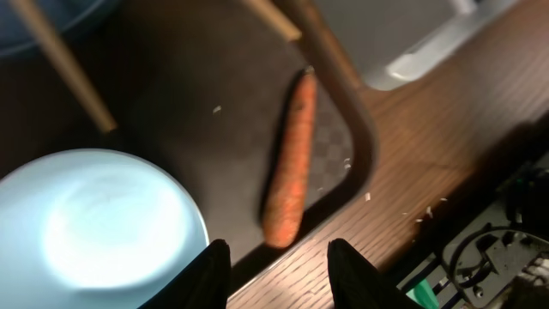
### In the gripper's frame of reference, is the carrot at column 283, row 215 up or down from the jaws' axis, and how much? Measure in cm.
Down 4.8 cm

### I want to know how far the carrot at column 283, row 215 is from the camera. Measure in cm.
~19.0 cm

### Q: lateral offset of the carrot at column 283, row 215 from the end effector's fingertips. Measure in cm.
Right 0.5 cm

